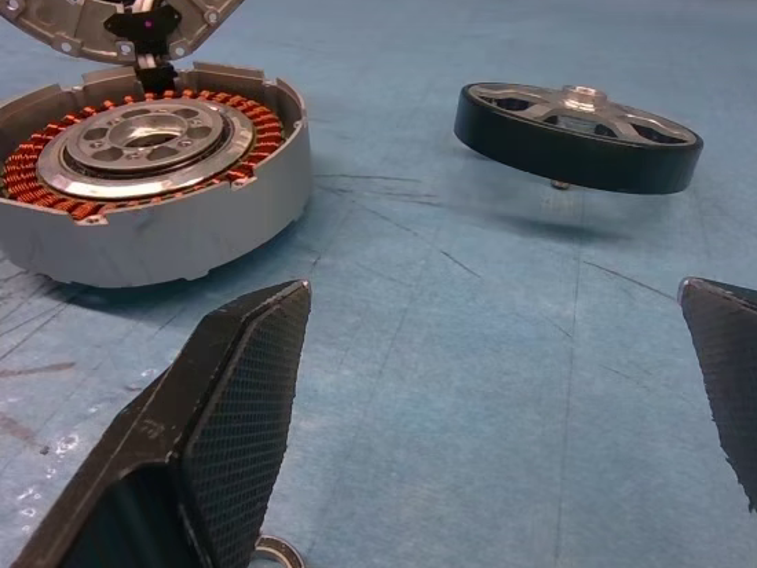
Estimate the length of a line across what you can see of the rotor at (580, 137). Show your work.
True span ≈ 8.9 cm
Endpoints: (454, 127), (701, 148)
Span in the image = √((701 − 454)² + (148 − 127)²) = 248 px
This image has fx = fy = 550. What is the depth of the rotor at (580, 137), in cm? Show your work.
Depth = focal length × true span / span in the image = 550 × 8.9 / 248 = 19.7 cm
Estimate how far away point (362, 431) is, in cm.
13.3
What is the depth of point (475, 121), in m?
0.20
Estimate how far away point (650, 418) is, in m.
0.14
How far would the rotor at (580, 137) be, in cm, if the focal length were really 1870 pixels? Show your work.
Depth = focal length × true span / span in the image = 1870 × 8.9 / 248 = 67.1 cm
